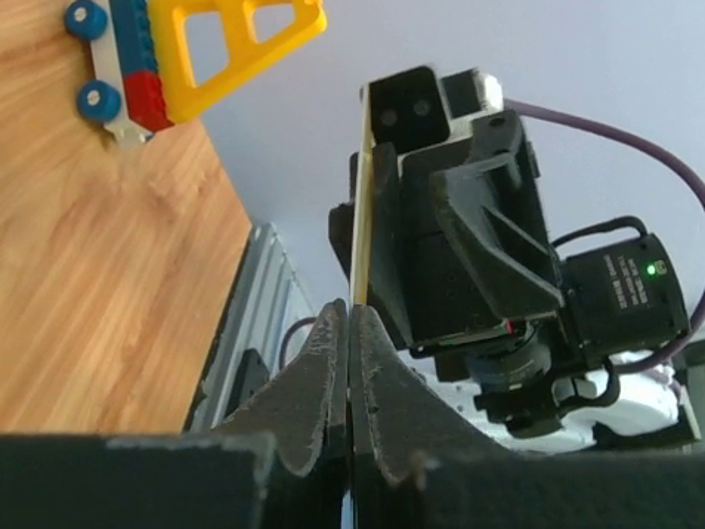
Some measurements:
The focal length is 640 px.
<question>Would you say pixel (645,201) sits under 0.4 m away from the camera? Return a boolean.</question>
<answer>False</answer>
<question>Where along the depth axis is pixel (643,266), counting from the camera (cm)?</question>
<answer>31.1 cm or so.</answer>
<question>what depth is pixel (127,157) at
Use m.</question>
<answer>I'd say 0.475 m.</answer>
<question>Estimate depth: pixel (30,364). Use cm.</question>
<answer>It's 32.4 cm away.</answer>
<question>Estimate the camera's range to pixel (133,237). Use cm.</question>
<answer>Roughly 45.5 cm from the viewpoint.</answer>
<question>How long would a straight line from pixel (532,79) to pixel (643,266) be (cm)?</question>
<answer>Around 40.1 cm.</answer>
